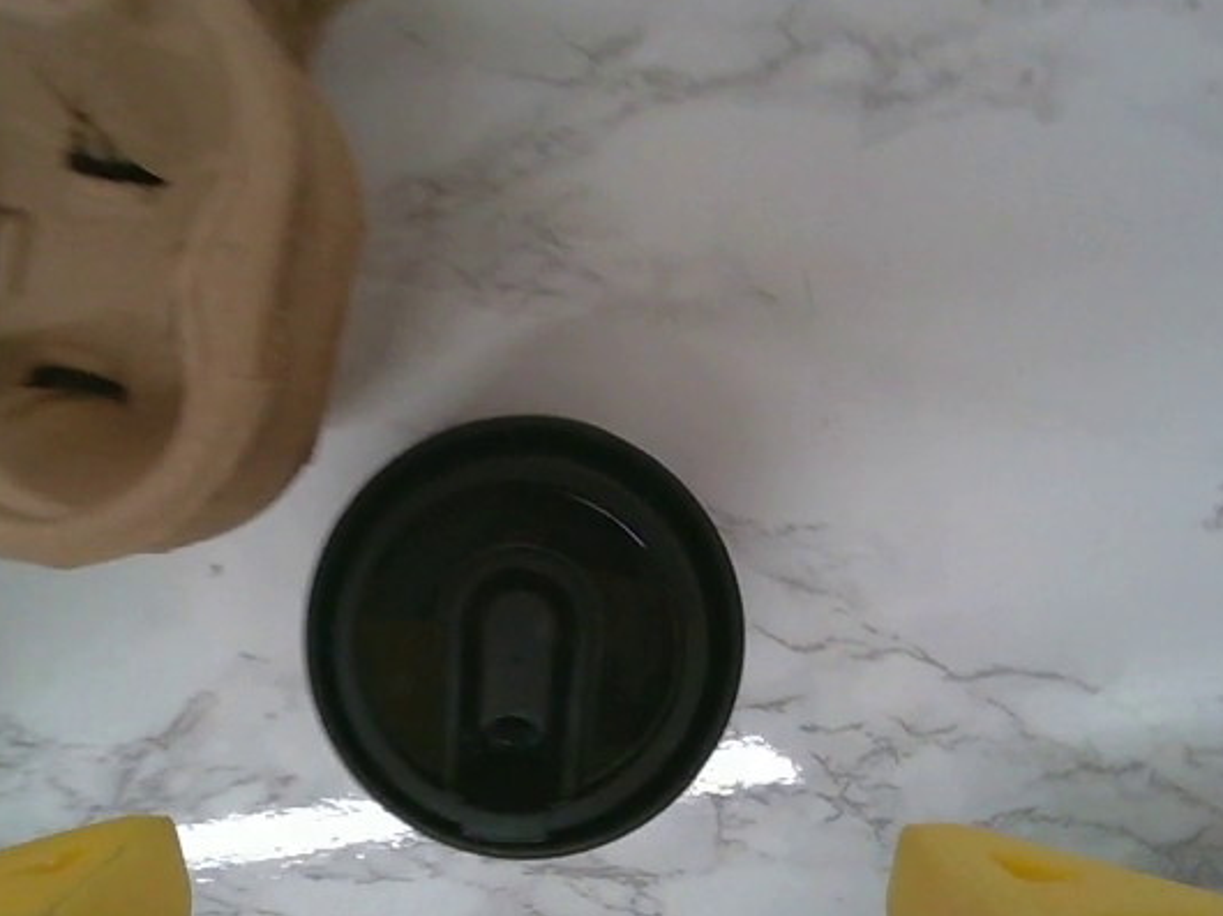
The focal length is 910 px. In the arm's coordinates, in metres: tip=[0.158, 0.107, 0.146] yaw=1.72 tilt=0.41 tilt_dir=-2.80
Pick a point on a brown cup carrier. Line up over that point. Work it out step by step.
Brown cup carrier: at (79, 208)
Where the gripper would land: (573, 682)
Gap right in the image ≈ -0.104 m
Gap up in the image ≈ 0.095 m
Image right, in the arm's axes = (cos(yaw), sin(yaw)) = (cos(1.72), sin(1.72)) = (-0.149, 0.989)
Image up, in the arm's axes = (-sin(yaw), cos(yaw)) = (-0.989, -0.149)
Move = gap right × image right + gap up × image up = -0.104 × (-0.149, 0.989) + 0.095 × (-0.989, -0.149) = (-0.078, -0.117) m
Goal = tip + move = (0.158, 0.107) + (-0.078, -0.117) = (0.080, -0.010) m
Length of the move = √((-0.078)² + (-0.117)²) = 0.141 m
Lined up before the move (within 0.02 m)? 0.141 ≥ 0.02, so no
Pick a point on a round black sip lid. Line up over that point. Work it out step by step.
Round black sip lid: at (524, 612)
Where the gripper would land: (573, 682)
Gap right in the image ≈ -0.009 m
Gap up in the image ≈ 0.014 m
Image right, in the arm's axes = (cos(yaw), sin(yaw)) = (cos(1.72), sin(1.72)) = (-0.149, 0.989)
Image up, in the arm's axes = (-sin(yaw), cos(yaw)) = (-0.989, -0.149)
Move = gap right × image right + gap up × image up = -0.009 × (-0.149, 0.989) + 0.014 × (-0.989, -0.149) = (-0.013, -0.011) m
Goal = tip + move = (0.158, 0.107) + (-0.013, -0.011) = (0.145, 0.096) m
Length of the move = √((-0.013)² + (-0.011)²) = 0.017 m
Lined up before the move (within 0.02 m)? 0.017 < 0.02, so yes
